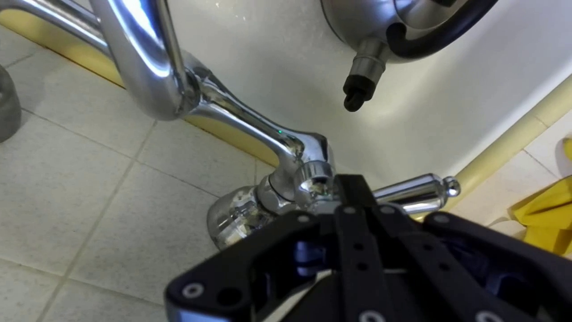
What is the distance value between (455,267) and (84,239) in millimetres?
192

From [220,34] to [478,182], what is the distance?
400 millimetres

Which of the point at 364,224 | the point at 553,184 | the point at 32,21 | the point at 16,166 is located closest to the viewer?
the point at 364,224

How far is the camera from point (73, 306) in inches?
6.39

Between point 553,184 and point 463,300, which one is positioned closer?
point 463,300

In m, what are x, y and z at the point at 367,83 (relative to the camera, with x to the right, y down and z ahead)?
(0.088, -0.088, 0.370)

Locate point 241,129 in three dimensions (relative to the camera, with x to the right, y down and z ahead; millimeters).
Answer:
(-29, -20, 201)

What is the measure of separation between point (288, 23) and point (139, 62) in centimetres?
35.5

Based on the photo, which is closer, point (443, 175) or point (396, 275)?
point (396, 275)

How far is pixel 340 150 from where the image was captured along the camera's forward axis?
500 millimetres

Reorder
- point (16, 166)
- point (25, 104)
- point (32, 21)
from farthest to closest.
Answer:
1. point (32, 21)
2. point (25, 104)
3. point (16, 166)

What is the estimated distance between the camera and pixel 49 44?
0.29 metres

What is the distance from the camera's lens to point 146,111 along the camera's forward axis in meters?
0.16

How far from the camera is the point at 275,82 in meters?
0.49

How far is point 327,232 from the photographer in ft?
0.40

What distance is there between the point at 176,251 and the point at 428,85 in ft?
1.45

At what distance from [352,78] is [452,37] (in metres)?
0.12

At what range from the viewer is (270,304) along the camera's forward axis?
0.10 meters

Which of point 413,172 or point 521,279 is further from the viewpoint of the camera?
point 413,172

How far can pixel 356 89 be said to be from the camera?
0.37m

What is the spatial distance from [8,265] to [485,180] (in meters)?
0.48

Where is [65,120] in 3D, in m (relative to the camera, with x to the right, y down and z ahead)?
(-0.167, -0.031, 0.246)

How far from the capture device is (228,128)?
0.35m
